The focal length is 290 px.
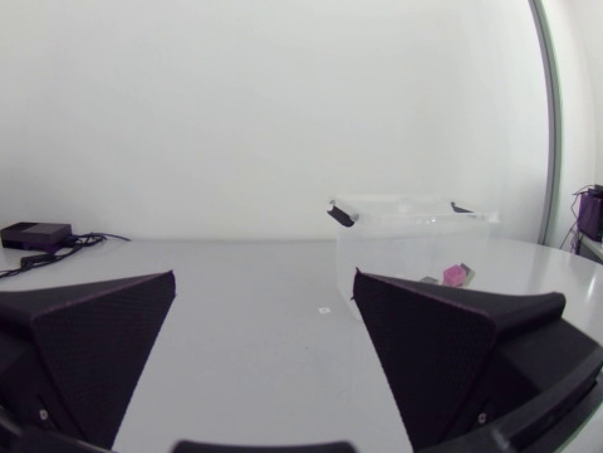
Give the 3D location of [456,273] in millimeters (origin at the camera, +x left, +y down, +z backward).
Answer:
(-273, 85, -442)

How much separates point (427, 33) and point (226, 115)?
74.0cm

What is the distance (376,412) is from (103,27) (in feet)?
3.464

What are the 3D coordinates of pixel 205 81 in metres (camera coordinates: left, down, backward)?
(0.248, -0.386, -0.655)

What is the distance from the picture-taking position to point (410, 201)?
22.36 inches

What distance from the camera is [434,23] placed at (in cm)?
73.6

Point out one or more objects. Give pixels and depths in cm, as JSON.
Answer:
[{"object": "container", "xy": [413, 239], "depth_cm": 40.1}]

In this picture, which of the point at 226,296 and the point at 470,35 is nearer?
the point at 226,296

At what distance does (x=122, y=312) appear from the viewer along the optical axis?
0.064m

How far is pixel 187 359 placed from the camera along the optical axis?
315mm

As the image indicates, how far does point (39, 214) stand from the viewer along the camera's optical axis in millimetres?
626

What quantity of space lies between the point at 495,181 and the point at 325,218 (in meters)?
0.746

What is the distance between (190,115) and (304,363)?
649mm

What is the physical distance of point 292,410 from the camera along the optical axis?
10.04 inches

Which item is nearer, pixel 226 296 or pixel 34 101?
pixel 226 296

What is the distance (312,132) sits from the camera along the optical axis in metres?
0.753

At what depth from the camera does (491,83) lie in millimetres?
845

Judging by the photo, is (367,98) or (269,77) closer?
(269,77)
